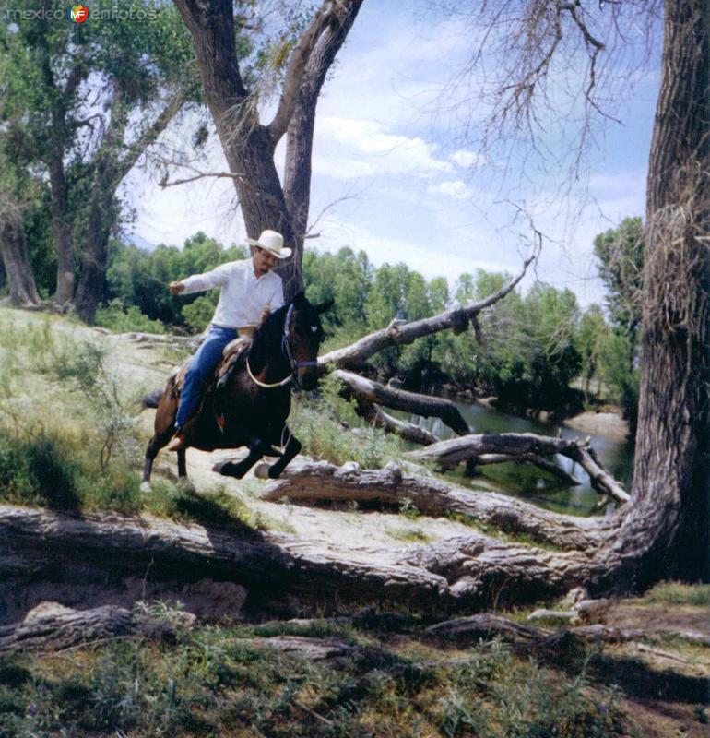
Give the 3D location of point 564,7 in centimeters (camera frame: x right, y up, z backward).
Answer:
(228, 392, -768)

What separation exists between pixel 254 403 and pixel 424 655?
2496mm

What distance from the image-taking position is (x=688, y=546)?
8672mm

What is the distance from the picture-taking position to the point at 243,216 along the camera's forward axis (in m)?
11.4

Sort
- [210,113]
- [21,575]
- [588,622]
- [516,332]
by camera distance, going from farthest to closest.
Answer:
[516,332]
[210,113]
[588,622]
[21,575]

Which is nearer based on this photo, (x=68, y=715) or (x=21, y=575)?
(x=68, y=715)

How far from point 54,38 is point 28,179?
382cm

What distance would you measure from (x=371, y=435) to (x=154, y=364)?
4489 millimetres

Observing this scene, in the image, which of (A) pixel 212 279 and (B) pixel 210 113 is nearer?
(A) pixel 212 279

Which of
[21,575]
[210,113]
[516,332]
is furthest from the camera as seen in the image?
[516,332]

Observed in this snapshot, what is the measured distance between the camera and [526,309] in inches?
578

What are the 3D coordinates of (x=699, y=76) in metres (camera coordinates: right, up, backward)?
(3.86, 3.28, -7.94)

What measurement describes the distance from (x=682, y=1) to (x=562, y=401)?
1809 centimetres

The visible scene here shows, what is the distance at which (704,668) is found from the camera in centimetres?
555

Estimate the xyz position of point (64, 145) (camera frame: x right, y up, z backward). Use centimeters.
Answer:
(-611, 469, -1485)

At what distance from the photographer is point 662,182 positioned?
8.15 meters

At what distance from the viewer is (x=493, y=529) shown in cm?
1002

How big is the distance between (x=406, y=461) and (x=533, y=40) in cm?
725

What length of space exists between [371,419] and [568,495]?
17.2 feet

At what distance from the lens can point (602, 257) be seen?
8.30m

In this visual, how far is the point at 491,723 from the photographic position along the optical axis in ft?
12.9

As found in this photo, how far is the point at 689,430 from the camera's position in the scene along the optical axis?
28.0ft

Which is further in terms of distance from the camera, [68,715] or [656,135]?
[656,135]
